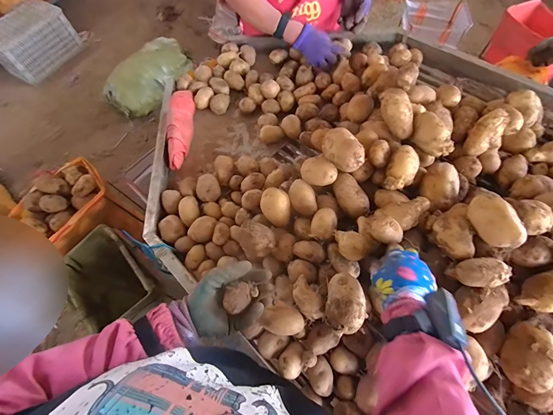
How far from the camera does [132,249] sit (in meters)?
0.957

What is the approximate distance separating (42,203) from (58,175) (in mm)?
117

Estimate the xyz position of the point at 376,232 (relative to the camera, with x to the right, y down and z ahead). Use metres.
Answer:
(0.188, 0.048, 0.561)

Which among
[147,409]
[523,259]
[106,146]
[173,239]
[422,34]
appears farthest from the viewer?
[106,146]

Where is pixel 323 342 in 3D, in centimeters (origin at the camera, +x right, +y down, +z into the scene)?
(8.7, 25.3, 55.9)

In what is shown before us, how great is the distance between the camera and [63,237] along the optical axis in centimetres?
97.8

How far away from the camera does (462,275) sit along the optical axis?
49.9 centimetres

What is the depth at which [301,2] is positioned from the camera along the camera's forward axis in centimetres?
90.1

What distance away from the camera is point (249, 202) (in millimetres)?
705

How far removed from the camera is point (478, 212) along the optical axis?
20.84 inches

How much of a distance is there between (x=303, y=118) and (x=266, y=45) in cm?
36.4

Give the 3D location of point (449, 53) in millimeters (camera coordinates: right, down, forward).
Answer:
(531, -472, 915)

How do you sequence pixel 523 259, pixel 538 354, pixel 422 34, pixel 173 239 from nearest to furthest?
pixel 538 354
pixel 523 259
pixel 173 239
pixel 422 34

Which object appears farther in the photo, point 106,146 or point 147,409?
point 106,146

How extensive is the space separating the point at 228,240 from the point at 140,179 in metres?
0.591

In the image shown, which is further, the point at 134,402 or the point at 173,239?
the point at 173,239

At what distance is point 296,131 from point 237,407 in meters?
0.694

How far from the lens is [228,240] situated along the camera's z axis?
697mm

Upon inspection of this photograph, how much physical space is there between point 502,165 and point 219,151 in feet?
2.409

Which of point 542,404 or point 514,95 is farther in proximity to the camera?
point 514,95

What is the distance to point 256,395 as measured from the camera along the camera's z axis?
310 mm

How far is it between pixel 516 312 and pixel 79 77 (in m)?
2.923

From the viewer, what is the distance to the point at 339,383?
1.806 ft
